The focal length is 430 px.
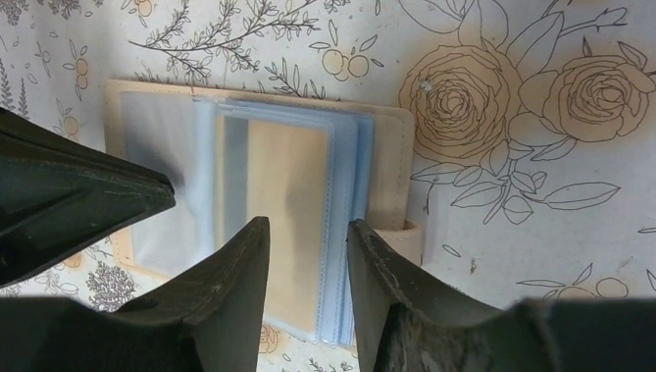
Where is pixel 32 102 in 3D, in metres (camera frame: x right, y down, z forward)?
(-0.179, -0.051, 0.247)

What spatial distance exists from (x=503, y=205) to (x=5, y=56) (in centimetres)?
29.2

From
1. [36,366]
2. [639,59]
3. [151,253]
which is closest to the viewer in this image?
[36,366]

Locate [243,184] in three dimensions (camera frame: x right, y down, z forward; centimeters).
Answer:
(-3.6, -0.1, 17.7)

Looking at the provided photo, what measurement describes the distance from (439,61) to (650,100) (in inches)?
2.40

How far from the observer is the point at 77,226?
18.3cm

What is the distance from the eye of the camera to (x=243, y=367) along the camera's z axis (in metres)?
0.09

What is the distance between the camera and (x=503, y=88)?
5.46 inches

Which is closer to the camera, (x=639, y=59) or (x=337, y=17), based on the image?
(x=639, y=59)

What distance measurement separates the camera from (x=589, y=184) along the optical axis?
0.442ft

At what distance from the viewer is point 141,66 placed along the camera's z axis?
203 mm

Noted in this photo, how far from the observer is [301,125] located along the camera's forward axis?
15.6 cm

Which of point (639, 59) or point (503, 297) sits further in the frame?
point (503, 297)

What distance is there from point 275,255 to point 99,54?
142 millimetres

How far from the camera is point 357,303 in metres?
0.12

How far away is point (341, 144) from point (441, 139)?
0.04 metres

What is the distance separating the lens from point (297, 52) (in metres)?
0.17

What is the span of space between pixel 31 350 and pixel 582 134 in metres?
0.15

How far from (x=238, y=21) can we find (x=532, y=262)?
146mm

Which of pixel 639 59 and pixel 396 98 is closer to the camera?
pixel 639 59

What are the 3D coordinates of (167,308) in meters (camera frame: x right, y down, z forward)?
(-0.027, 0.020, 0.070)

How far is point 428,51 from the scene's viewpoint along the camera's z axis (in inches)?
5.73

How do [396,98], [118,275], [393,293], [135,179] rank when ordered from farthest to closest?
[118,275], [135,179], [396,98], [393,293]
